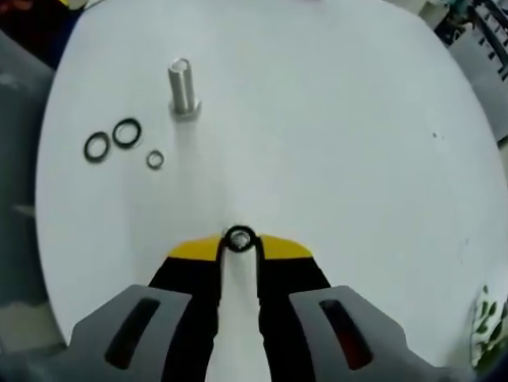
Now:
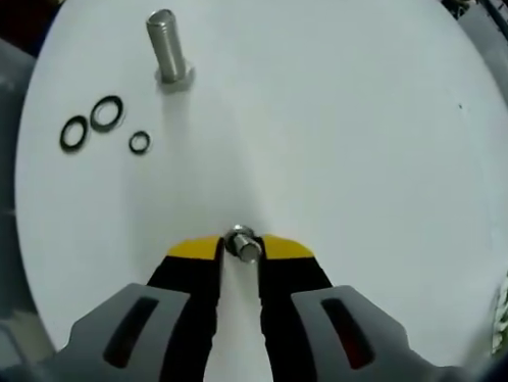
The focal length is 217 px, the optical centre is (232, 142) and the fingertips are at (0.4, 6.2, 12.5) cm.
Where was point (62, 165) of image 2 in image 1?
[84, 174]
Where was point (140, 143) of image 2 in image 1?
[156, 161]
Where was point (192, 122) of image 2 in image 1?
[199, 146]
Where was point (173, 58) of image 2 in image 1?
[186, 96]
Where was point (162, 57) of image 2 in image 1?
[177, 95]
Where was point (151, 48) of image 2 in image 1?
[169, 86]
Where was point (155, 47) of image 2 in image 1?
[172, 87]
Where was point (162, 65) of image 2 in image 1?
[176, 100]
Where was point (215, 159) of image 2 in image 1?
[215, 177]
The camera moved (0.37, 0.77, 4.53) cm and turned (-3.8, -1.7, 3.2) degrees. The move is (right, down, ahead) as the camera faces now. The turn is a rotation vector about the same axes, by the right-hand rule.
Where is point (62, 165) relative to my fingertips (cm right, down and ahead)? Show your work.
Match in image 1: (84, 174)
Lens distortion: too large to triangulate
Estimated depth ≈ 14.3 cm
Right of the camera ≈ -14.5 cm
Down from the camera ≈ 2.0 cm
Offset = (right, down, depth) − fingertips = (-14.5, 2.0, 14.3) − (0.4, 6.2, 12.5) = (-14.9, -4.2, 1.8) cm
Between the fingers? no
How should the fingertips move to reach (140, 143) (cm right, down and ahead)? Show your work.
Match in image 1: (156, 161)
Lens distortion: small
Without the rotation = (156, 161) rotated by (3.8, 1.7, -3.2) degrees = (164, 150)
Parallax in x = 164 − 140 = 24 px
Pixels from centre = 164 − 232 = -68 px
Depth = (focal length × move right − pixels from centre × move ahead) ÷ parallax = (217 × 0.37 − (-68) × 4.53) ÷ 24 = (80.29 − (-308.04)) ÷ 24 = 388.33 ÷ 24 = 16.2 cm
Right of the camera ≈ -7.3 cm
Down from the camera ≈ 0.1 cm
Offset = (right, down, depth) − fingertips = (-7.3, 0.1, 16.2) − (0.4, 6.2, 12.5) = (-7.7, -6.1, 3.7) cm
Between the fingers? no
